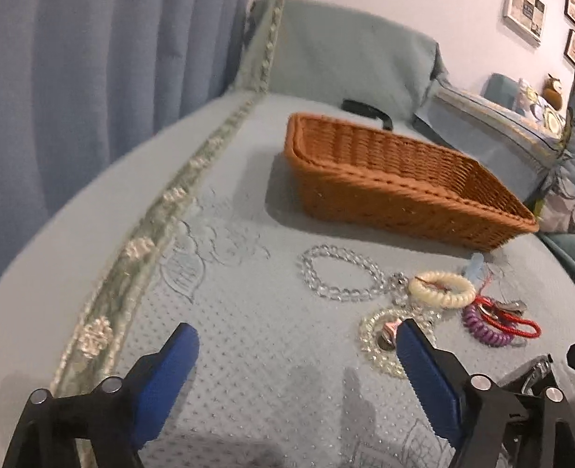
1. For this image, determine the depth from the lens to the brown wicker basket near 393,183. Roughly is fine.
Around 0.22 meters
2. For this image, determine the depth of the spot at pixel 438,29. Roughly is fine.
Around 0.98 meters
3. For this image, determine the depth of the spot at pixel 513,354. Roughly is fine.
Around 0.16 meters
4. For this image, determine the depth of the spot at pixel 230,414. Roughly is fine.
Around 0.12 meters
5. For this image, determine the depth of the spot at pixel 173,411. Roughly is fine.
Around 0.11 meters
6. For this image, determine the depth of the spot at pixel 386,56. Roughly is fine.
Around 0.96 meters
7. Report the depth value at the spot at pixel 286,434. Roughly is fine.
Around 0.11 meters
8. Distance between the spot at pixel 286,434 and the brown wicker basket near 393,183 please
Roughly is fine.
Around 0.19 meters
